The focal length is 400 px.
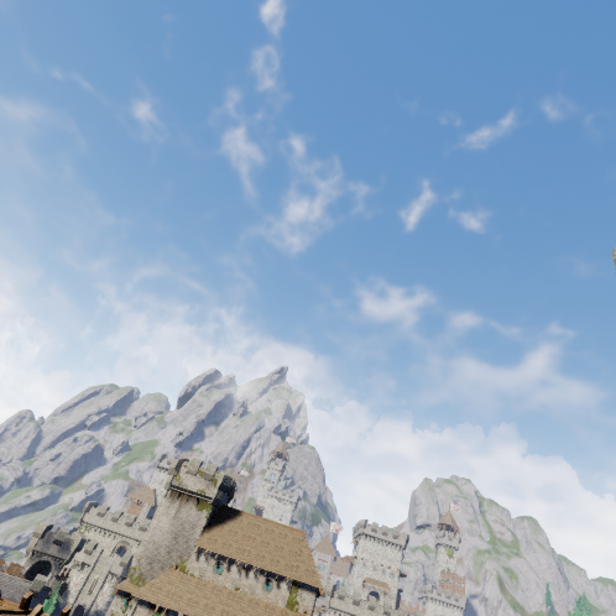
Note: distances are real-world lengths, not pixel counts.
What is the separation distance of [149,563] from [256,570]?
1221 cm

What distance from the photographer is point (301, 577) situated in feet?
147

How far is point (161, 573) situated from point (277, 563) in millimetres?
13012

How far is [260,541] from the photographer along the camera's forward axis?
48063 millimetres

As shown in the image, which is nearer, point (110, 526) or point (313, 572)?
point (313, 572)

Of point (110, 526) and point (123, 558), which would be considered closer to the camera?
point (123, 558)

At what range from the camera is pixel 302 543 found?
160 ft

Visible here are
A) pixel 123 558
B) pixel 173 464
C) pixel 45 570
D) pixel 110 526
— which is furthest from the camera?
pixel 110 526

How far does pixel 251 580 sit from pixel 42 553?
117 feet

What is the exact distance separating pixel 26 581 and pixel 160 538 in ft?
76.1

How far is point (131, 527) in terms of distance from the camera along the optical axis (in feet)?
255

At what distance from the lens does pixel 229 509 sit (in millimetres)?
51528

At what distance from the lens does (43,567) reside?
61.1 metres

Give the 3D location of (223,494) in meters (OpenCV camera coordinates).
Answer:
(-10.60, 23.73, 49.90)

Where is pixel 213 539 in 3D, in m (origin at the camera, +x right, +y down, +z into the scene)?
(-11.18, 27.84, 46.96)

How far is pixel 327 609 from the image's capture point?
238 ft

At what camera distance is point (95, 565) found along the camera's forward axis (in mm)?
70399

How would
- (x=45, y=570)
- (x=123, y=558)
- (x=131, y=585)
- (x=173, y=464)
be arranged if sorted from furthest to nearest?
(x=123, y=558)
(x=45, y=570)
(x=173, y=464)
(x=131, y=585)

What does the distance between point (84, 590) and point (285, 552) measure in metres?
45.2

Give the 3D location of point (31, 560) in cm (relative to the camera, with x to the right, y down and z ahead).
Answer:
(-3977, 3673, 5777)

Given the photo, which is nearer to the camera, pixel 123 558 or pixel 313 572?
pixel 313 572

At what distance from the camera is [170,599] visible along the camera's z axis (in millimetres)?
40569

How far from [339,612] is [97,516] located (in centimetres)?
5033
